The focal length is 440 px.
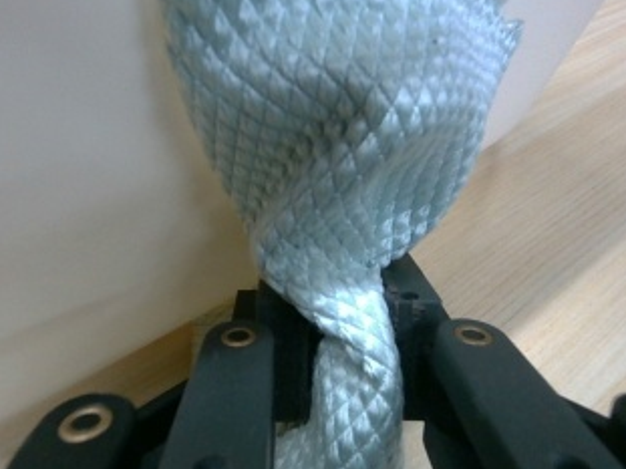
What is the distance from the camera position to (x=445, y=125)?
0.069m

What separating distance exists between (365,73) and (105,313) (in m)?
0.068

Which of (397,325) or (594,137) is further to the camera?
(594,137)

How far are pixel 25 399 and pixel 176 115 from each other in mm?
73

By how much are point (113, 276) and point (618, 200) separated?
0.624ft

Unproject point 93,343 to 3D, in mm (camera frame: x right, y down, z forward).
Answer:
(-47, 23, 92)

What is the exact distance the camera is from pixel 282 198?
71 millimetres

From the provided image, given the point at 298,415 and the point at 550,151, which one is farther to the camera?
the point at 550,151

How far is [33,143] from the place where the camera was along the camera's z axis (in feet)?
0.179

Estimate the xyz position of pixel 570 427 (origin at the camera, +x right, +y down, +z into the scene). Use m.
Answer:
(0.030, 0.023, 0.053)

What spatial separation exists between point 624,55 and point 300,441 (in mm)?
273

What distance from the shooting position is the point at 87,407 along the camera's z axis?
5.9 centimetres

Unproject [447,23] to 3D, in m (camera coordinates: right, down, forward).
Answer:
(0.021, -0.033, 0.068)

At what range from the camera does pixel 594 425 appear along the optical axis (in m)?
0.064

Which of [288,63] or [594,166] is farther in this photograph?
[594,166]

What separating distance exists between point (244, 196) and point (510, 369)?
49mm

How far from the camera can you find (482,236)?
16.3cm

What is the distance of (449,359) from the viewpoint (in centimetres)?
6.6

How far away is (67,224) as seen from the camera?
0.066 meters

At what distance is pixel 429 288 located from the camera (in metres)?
0.083

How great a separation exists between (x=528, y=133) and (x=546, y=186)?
31mm
